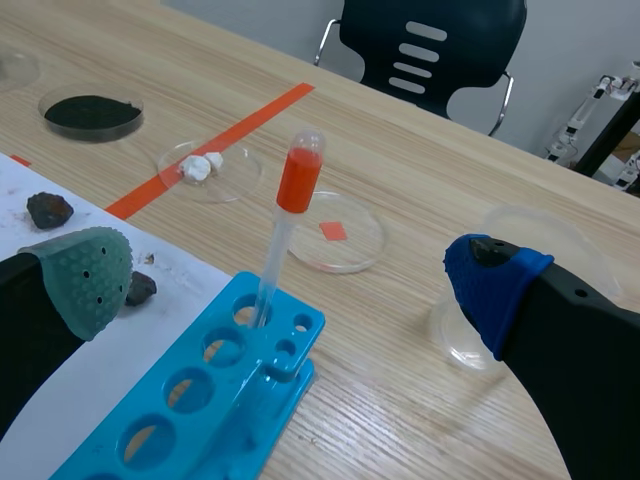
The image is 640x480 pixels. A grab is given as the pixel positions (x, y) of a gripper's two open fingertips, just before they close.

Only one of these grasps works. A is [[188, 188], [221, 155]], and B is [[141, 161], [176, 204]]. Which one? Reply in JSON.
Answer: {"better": "A", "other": "misses"}

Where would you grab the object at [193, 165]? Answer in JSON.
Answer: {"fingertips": [[162, 179], [240, 161]]}

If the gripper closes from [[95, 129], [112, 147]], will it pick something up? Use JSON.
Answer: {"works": true}

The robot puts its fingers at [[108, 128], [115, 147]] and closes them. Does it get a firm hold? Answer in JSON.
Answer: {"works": true}

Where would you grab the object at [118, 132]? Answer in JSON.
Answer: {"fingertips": [[92, 152], [108, 125]]}

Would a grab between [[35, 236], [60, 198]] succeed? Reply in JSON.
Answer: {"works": true}

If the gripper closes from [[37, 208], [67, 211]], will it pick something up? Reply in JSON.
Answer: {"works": false, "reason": "too_narrow"}

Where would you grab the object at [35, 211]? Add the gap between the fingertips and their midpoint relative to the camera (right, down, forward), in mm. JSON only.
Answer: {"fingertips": [[28, 195], [69, 235]], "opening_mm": 55, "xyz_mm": [-201, -17, 280]}

